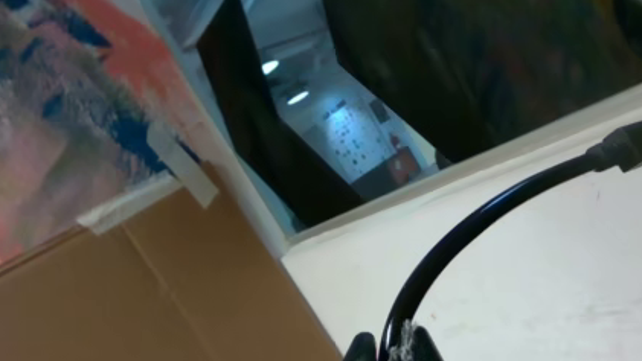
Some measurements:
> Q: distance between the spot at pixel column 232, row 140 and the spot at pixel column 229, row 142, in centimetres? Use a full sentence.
A straight line from the spot at pixel column 232, row 140 to the spot at pixel column 229, row 142 would be 1.2 centimetres long.
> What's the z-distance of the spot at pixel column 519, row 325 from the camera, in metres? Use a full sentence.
The estimated depth of the spot at pixel column 519, row 325 from the camera is 0.674 metres.
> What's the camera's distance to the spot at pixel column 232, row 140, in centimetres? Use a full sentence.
From the viewpoint of this photo, the spot at pixel column 232, row 140 is 114.5 centimetres away.
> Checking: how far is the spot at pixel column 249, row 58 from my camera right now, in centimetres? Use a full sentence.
The distance between the lens and the spot at pixel column 249, row 58 is 100.1 centimetres.
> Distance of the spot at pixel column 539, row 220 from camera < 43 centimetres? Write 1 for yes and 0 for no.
0
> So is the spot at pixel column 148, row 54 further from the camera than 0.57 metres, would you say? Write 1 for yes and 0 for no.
1
